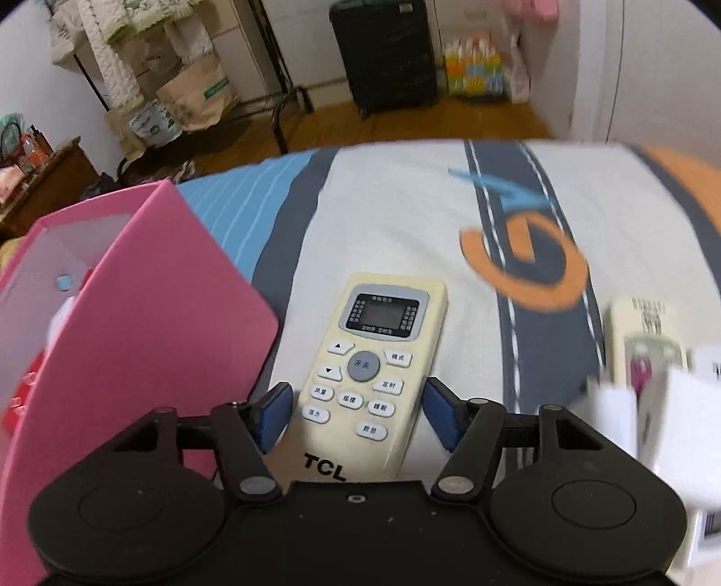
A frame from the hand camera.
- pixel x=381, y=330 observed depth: 152 mm.
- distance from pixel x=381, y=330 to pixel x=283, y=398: 55 mm.
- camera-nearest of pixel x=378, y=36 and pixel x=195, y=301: Pixel x=195, y=301.
